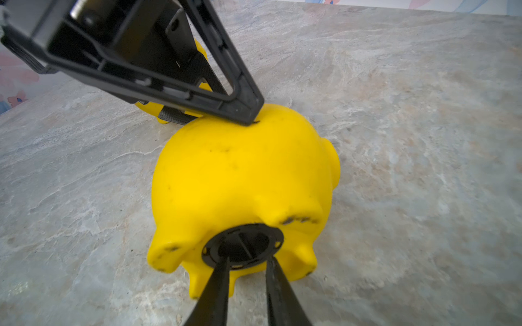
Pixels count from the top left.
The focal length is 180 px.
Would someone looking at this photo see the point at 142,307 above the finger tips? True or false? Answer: False.
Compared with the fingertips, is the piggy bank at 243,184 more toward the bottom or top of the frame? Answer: Top.
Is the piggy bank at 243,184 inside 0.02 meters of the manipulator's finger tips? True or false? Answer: False.
